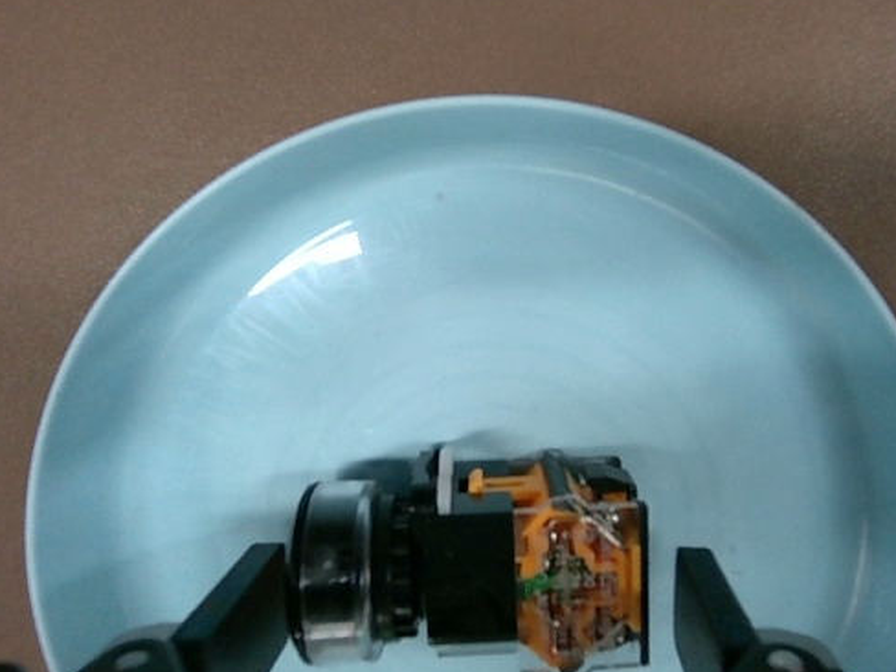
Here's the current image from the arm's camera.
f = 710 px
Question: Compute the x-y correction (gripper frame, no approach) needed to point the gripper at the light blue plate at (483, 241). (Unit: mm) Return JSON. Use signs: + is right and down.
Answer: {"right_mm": 2, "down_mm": -80}

